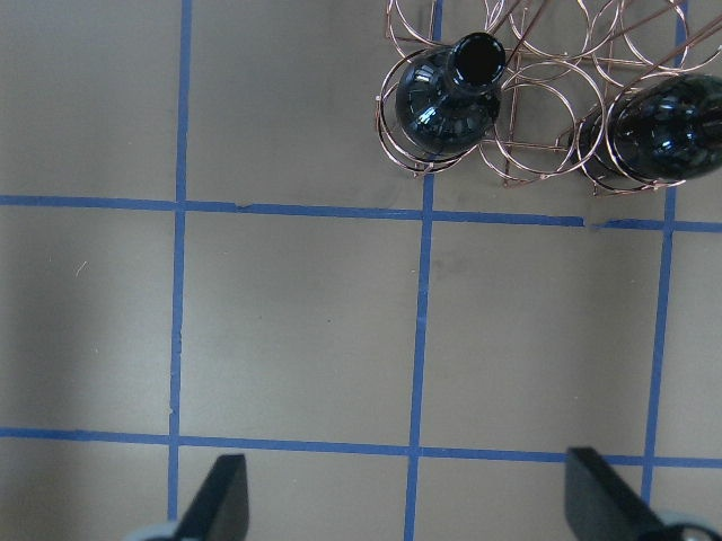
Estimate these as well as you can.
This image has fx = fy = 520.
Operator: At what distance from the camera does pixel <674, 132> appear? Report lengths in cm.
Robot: I'd say 34.2 cm.
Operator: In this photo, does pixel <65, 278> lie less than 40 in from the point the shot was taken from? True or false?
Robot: true
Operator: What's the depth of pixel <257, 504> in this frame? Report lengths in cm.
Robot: Roughly 53.6 cm from the viewpoint.
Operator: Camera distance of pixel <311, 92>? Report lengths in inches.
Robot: It's 20.0 in away.
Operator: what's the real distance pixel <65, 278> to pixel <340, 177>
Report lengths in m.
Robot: Approximately 0.294 m.
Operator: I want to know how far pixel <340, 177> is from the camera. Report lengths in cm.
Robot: Approximately 51.3 cm.
